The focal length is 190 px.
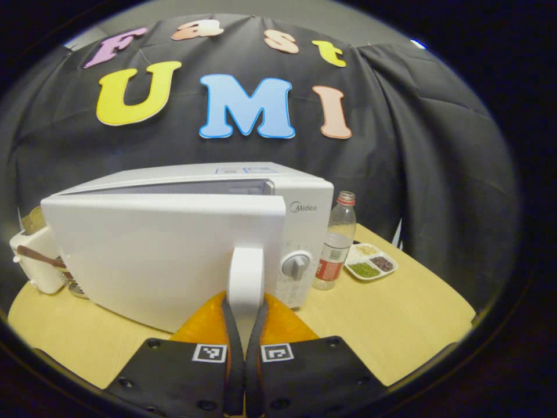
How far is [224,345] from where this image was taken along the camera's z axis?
0.194 feet

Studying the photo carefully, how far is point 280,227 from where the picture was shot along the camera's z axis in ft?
0.422

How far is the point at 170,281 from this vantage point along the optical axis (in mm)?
134

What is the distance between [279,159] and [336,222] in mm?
478

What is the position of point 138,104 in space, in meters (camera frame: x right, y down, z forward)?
(-0.486, -0.457, 0.432)

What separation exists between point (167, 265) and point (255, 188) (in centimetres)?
12.9

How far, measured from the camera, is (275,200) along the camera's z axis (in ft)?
0.431

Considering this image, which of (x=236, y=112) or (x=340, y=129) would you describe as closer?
(x=236, y=112)

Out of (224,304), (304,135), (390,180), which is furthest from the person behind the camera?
(390,180)

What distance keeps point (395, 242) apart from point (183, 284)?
1.189 m

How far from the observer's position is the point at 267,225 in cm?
12.6

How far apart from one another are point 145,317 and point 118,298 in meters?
0.048

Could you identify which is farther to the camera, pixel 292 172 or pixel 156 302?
pixel 292 172

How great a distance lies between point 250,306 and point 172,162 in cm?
65.3

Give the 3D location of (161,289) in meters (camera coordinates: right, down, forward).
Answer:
(-0.110, 0.091, 0.138)

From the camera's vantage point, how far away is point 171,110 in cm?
50.5

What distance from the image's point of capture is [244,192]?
20.3cm

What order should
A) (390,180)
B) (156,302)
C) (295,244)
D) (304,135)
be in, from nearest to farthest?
(156,302) → (295,244) → (304,135) → (390,180)

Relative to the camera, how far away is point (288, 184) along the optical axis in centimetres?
20.1

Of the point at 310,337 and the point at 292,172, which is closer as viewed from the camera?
the point at 310,337

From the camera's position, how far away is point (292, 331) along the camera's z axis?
79 millimetres

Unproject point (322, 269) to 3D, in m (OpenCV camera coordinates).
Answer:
(0.096, 0.140, 0.360)

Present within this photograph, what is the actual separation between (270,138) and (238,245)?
0.656 meters
